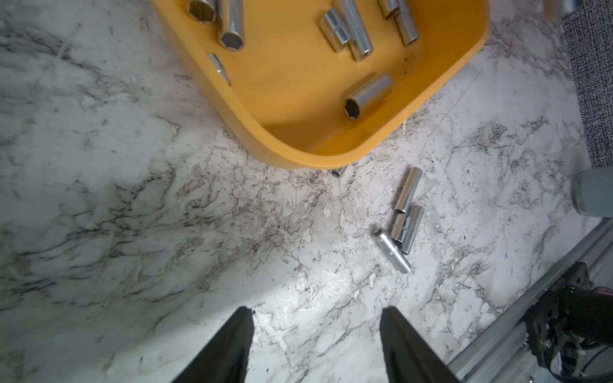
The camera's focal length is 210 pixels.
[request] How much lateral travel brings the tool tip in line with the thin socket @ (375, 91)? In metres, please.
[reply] 0.052 right
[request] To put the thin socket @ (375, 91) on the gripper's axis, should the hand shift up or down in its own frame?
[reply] up
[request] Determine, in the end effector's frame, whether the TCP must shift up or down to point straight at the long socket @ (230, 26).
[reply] up
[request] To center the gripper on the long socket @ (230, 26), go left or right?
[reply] left
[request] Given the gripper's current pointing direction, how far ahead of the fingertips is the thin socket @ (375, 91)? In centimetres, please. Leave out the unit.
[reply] 13.0
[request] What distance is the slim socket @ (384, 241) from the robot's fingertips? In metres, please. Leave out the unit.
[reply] 0.108
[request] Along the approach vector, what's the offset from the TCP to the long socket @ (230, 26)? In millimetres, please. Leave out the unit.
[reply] 100
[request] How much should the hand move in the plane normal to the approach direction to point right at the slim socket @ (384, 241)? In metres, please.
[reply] 0.062 right, 0.027 down
